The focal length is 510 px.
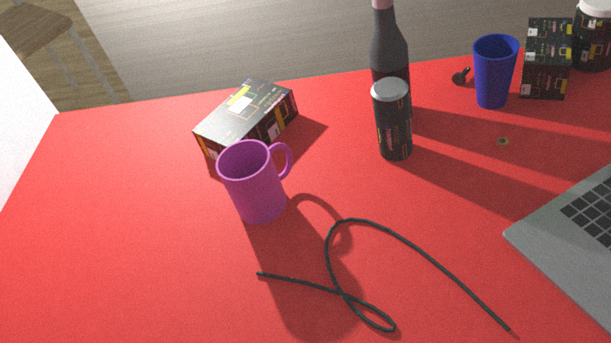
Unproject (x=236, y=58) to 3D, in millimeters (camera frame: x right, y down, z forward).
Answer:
(-183, -303, 1350)

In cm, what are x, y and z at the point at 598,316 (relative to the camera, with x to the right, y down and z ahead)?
(33.0, 16.3, 57.1)

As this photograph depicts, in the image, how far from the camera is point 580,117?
784 mm

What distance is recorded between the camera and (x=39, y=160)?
0.997 m

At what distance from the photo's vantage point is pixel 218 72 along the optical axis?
1.388m

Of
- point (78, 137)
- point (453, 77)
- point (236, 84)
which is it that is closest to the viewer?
point (453, 77)

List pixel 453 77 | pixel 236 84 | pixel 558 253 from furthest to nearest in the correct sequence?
1. pixel 236 84
2. pixel 453 77
3. pixel 558 253

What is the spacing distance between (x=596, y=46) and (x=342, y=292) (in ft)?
1.837

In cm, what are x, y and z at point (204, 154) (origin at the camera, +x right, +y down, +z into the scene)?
(-18.0, -3.0, 90.7)

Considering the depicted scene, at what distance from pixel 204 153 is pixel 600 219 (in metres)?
0.618

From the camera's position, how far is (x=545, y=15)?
1.218 metres

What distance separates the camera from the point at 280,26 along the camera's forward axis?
127.2 centimetres

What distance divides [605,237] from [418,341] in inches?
10.54

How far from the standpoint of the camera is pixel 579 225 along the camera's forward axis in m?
0.648

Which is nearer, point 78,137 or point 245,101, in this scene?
point 245,101

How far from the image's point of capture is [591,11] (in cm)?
76.8

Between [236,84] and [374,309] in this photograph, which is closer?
[374,309]

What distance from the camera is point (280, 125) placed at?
89.7cm

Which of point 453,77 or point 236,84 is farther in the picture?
point 236,84

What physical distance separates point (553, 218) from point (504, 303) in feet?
0.450

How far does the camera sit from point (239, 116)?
0.867m

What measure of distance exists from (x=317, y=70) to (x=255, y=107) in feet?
1.759

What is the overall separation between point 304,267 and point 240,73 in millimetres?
810
